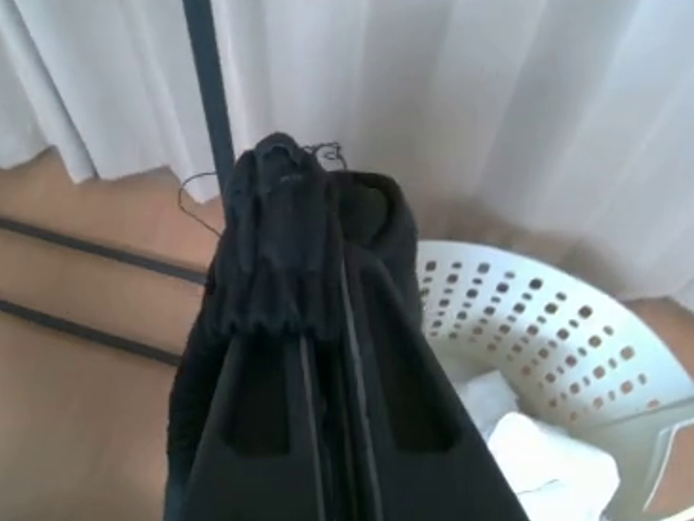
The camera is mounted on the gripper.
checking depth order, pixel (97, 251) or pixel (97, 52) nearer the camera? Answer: I'd say pixel (97, 52).
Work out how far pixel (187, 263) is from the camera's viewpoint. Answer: Pixel (187, 263) sits about 116.6 cm away.
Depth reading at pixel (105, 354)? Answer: Estimated at 106.3 cm.
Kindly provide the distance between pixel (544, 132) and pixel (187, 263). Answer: approx 66.5 cm
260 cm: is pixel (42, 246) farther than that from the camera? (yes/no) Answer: No.
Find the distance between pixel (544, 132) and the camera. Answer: About 84.7 cm from the camera.
